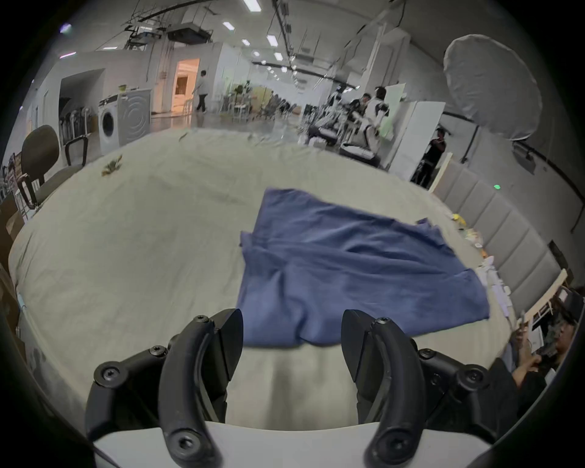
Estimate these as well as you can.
Need depth of point x=238, y=296 from the camera. I need it in centimeters.
18.9
what is distance of point x=375, y=289 to the camera
I need it in centimeters.
24.0
distance from point x=336, y=261 to point x=417, y=146, in centimeters?
323.1
Need depth of point x=342, y=108 from the camera. I need it in centimeters.
267.7
